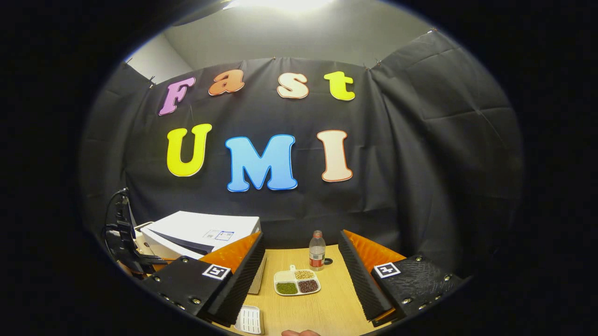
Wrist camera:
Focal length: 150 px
**Question:** Estimate the distance from the camera to the spot at pixel [309, 164]. Answer in cm.
**Answer:** Looks like 76.4 centimeters.

**Question:** Which has more distance from the camera: the spot at pixel [273, 174] or the spot at pixel [251, 269]?
**Answer:** The spot at pixel [273, 174] is farther.

**Question:** How far does the spot at pixel [273, 174] sit from the spot at pixel [268, 180] (cm)?
**Answer:** Close to 4.5 centimeters.

**Question:** The spot at pixel [284, 253] from the spot at pixel [309, 242], distance (cm)?
**Answer:** The distance is about 15.5 centimeters.

**Question:** I want to know how far the spot at pixel [309, 242] is from the camera. Answer in cm.
**Answer:** It's about 73.3 centimeters away.

**Question:** Give me the direct distance from the spot at pixel [245, 191] to the spot at pixel [309, 164]. Answer in cm.
**Answer:** It comes to 36.5 centimeters.

**Question:** Find the depth of the spot at pixel [268, 180]. Answer in cm.
**Answer:** Close to 73.4 centimeters.

